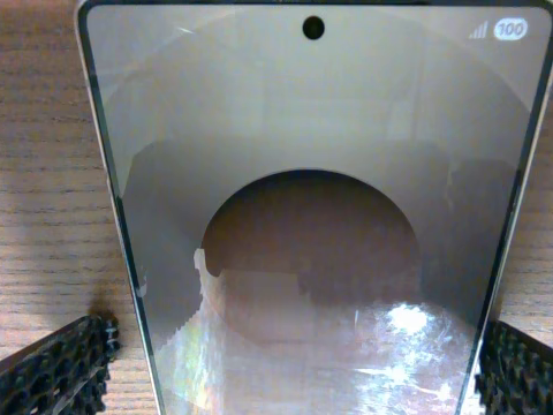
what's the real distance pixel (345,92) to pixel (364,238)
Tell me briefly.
roughly 1.2 inches

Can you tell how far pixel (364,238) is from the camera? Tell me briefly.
Pixel (364,238) sits about 3.0 inches away.

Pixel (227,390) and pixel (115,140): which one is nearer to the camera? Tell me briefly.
Going with pixel (115,140).

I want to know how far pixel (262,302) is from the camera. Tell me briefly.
Looks like 3.4 inches.

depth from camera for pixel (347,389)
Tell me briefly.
Approximately 3.7 inches.

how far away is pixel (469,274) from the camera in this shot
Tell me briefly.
It's about 3.1 inches away.

